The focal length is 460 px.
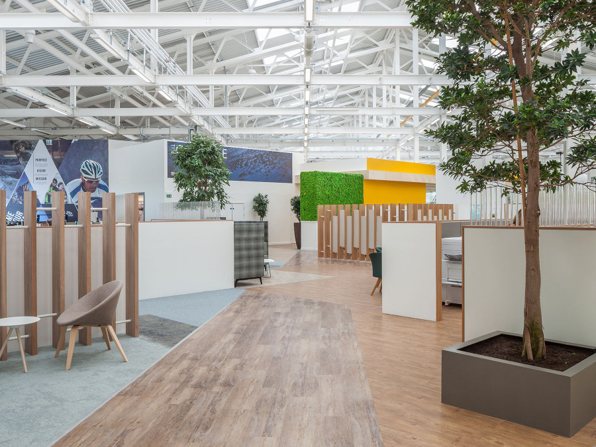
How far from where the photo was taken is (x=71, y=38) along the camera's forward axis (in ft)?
30.7

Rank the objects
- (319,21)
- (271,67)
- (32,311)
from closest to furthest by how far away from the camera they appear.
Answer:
(32,311)
(319,21)
(271,67)

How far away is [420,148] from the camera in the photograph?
2391 cm

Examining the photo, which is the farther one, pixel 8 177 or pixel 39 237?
pixel 8 177

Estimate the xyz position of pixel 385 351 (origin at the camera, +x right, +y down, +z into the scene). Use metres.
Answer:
(0.80, 1.17, 4.18)

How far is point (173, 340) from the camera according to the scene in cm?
468

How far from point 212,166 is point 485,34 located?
5.86m

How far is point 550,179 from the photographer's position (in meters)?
3.08

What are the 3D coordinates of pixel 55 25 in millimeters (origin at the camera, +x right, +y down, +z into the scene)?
(-3738, -3063, 7288)

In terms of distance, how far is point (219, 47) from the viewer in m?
12.9

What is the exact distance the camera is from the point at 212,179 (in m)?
8.21

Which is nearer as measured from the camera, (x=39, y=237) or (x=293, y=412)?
(x=293, y=412)

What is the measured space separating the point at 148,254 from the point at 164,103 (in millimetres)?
12229

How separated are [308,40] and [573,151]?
237 inches

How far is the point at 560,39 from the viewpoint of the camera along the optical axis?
9.50ft

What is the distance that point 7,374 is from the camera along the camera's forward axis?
12.4 ft

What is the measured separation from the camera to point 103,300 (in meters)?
4.14

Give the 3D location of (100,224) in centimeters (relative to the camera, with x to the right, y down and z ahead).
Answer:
(-216, 1, 515)

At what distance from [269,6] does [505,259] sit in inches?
405

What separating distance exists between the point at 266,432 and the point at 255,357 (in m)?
1.42

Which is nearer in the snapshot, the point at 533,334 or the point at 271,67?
the point at 533,334

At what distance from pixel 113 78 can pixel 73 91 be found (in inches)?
136

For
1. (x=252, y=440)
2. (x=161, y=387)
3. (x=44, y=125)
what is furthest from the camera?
(x=44, y=125)
